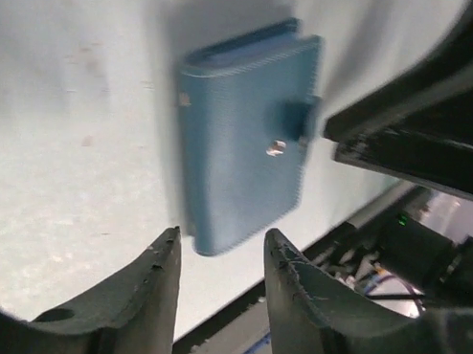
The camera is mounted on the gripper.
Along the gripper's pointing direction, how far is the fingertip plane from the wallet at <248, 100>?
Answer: 63 millimetres.
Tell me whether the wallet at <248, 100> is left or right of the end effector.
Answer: Right.
